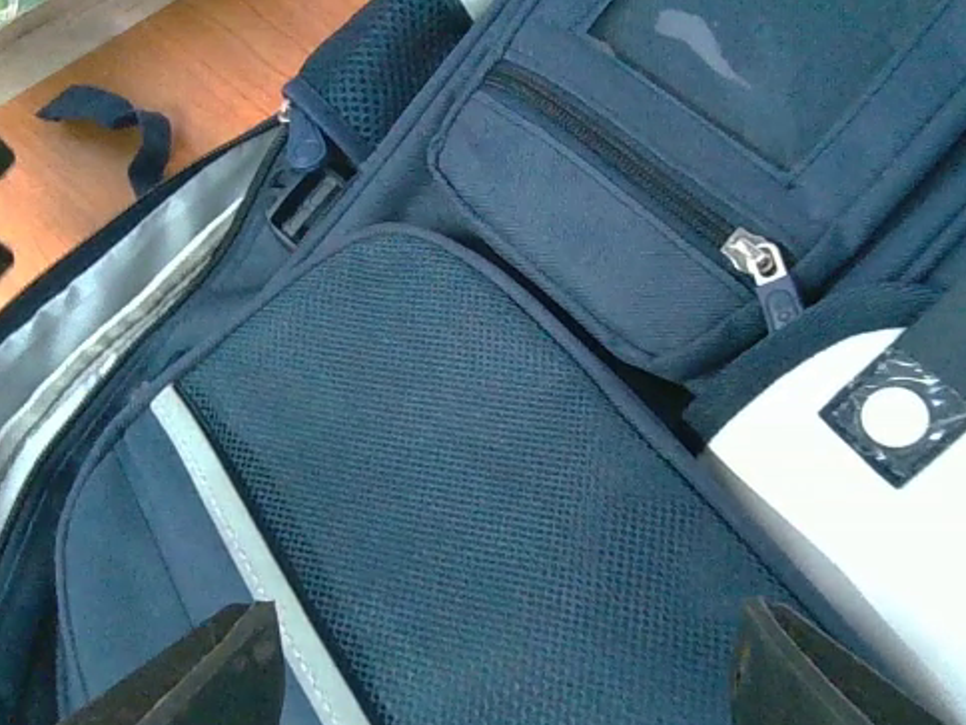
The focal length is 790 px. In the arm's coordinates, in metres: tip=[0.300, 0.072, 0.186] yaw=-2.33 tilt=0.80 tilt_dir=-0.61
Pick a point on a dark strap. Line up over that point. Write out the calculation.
Dark strap: pixel (84, 102)
Where the gripper would land: (567, 647)
Error right in the image ~ -0.234 m
Error up in the image ~ 0.242 m
Image right, in the arm's axes = (cos(yaw), sin(yaw)) = (cos(-2.33), sin(-2.33)) = (-0.688, -0.725)
Image up, in the arm's axes = (-sin(yaw), cos(yaw)) = (0.725, -0.688)
Move = error right * image right + error up * image up = -0.234 * (-0.688, -0.725) + 0.242 * (0.725, -0.688) = (0.336, 0.003) m
Goal = tip + move = (0.300, 0.072) + (0.336, 0.003) = (0.636, 0.075) m
Distance to move = sqrt(0.336**2 + 0.003**2) = 0.336 m
Already lined up (within 0.02 m)? 0.336 >= 0.02, so no
